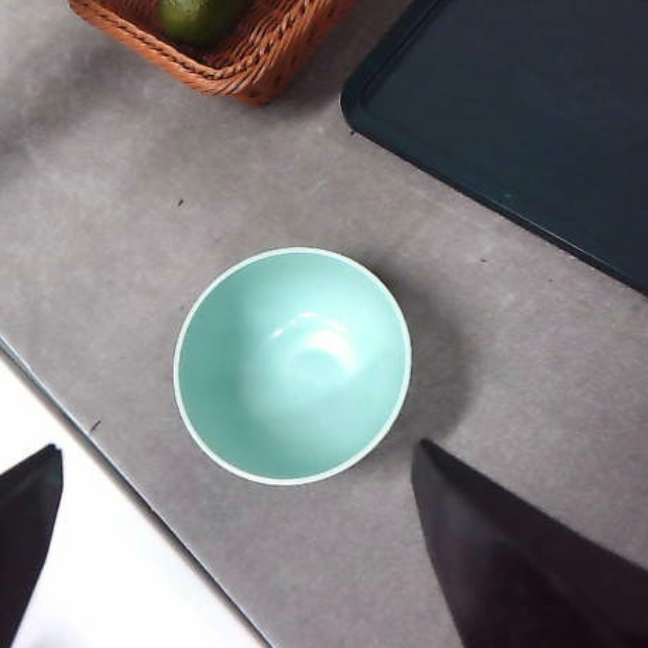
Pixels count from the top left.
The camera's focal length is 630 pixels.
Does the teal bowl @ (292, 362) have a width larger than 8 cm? yes
